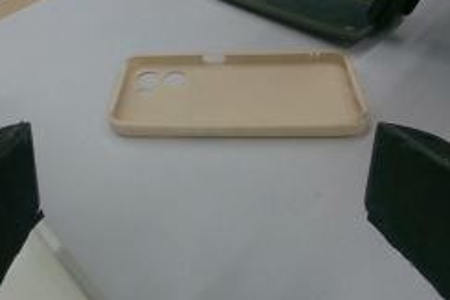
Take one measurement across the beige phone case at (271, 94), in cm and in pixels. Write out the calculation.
True size ~ 17.2 cm
Endpoints: (116, 94), (362, 94)
Apparent size = 362 - 116 = 246 px
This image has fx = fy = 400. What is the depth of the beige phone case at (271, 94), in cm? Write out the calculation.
Distance = focal length * true size / apparent size = 400 * 17.2 / 246 = 28.0 cm
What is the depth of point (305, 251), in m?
0.197
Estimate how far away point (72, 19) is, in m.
0.402
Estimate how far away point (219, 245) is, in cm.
20.5
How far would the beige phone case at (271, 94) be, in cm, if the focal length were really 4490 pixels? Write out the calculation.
Distance = focal length * true size / apparent size = 4490 * 17.2 / 246 = 313.9 cm
